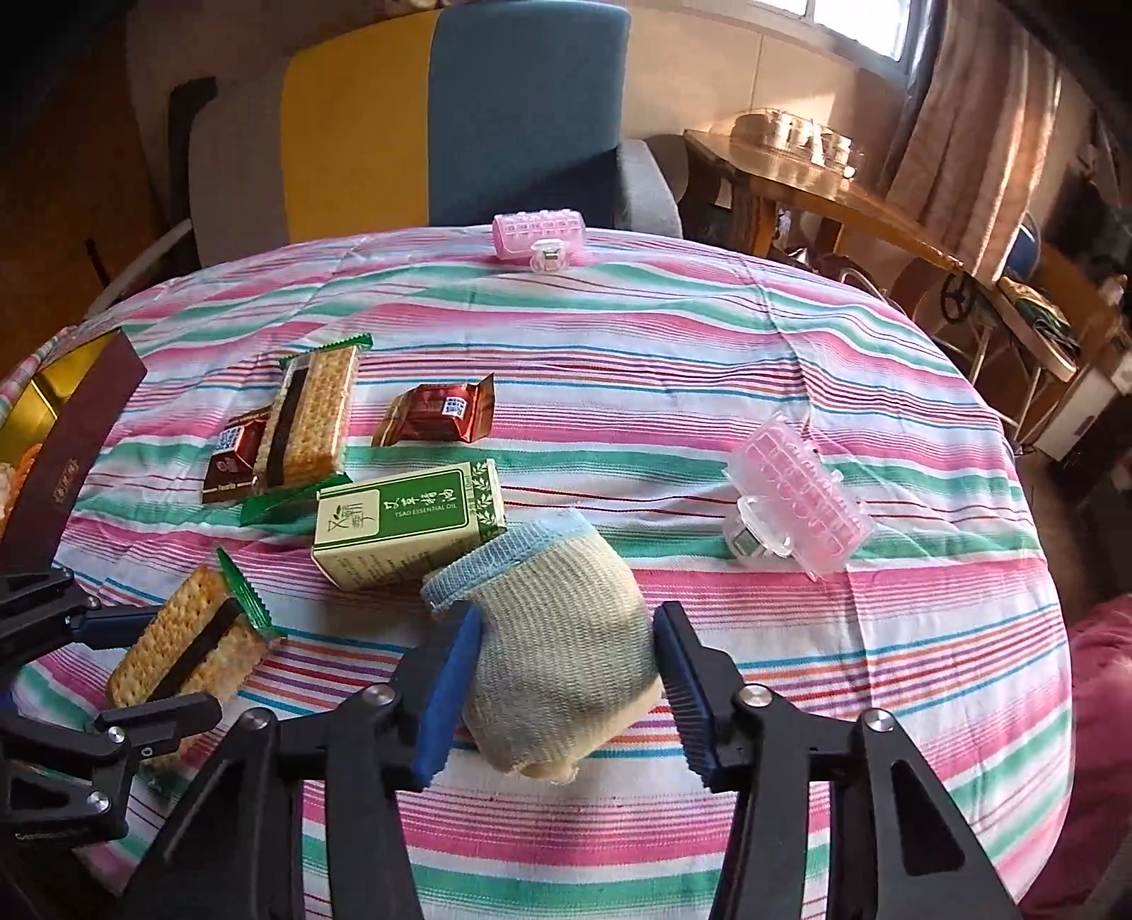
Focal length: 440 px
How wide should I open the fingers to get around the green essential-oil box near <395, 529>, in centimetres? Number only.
3.8

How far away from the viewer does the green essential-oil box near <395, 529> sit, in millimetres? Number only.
141

